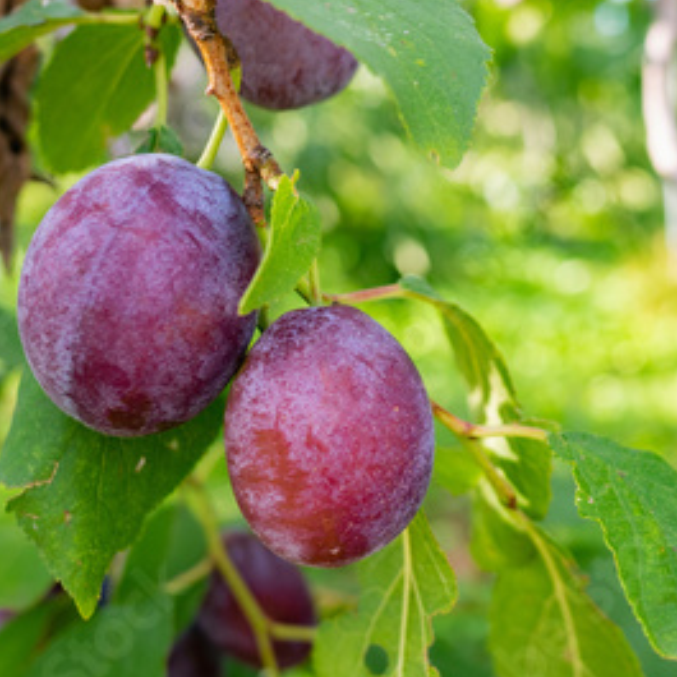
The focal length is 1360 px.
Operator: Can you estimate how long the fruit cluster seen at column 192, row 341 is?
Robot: roughly 7.5 centimetres
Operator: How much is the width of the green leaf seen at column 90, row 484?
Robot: roughly 3.8 centimetres
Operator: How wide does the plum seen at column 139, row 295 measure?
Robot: roughly 3.7 centimetres
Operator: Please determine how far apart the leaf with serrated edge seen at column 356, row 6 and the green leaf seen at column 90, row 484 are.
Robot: roughly 9.3 centimetres
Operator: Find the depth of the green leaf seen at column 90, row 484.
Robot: roughly 23.1 centimetres
